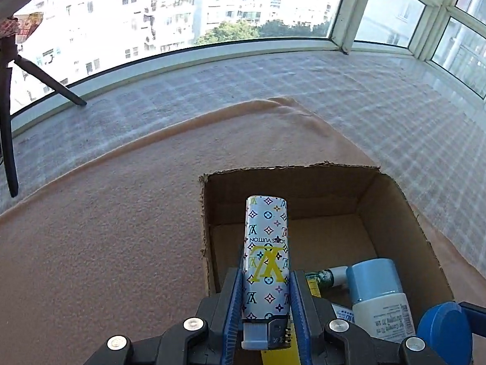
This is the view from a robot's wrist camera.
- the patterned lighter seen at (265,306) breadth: 2.2 centimeters
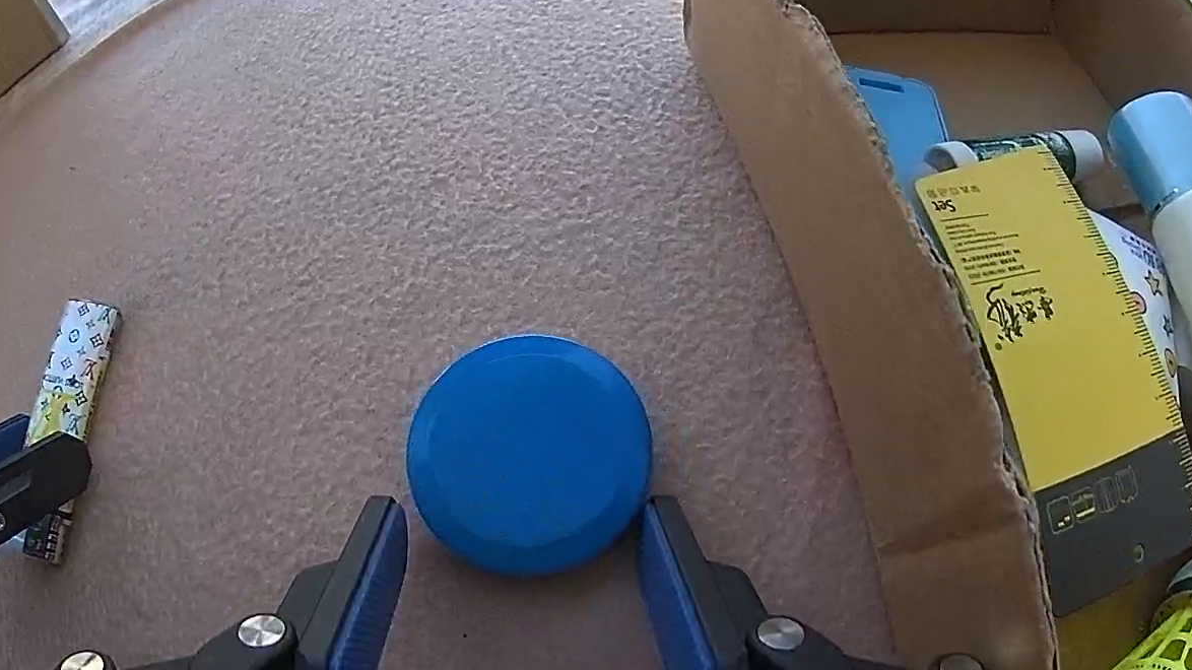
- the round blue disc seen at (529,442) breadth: 4.7 centimeters
